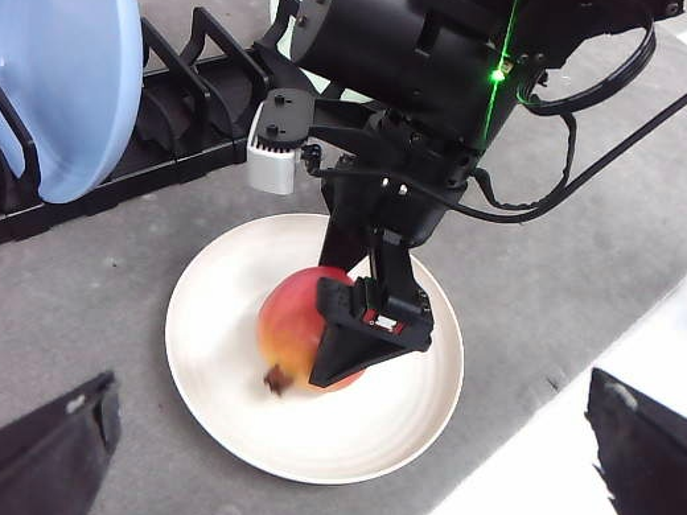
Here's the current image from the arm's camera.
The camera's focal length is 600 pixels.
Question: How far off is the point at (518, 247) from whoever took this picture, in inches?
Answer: 21.1 in

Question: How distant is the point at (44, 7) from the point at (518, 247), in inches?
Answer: 16.6 in

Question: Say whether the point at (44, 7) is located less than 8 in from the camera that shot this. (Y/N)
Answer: N

